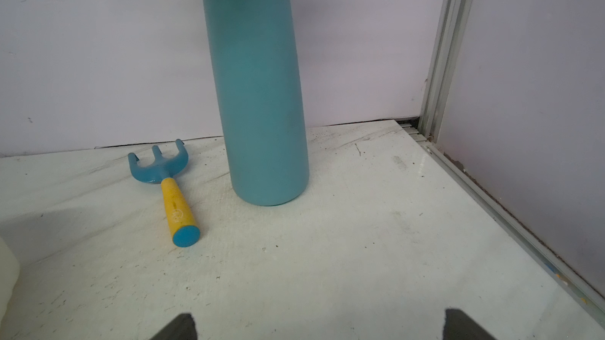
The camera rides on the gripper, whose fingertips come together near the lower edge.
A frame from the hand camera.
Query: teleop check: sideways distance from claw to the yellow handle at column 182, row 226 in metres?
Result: Should be 0.134 m to the left.
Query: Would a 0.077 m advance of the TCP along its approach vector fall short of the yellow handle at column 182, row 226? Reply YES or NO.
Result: YES.
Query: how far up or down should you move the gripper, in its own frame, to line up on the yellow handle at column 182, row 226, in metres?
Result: Move the gripper 0.064 m down.
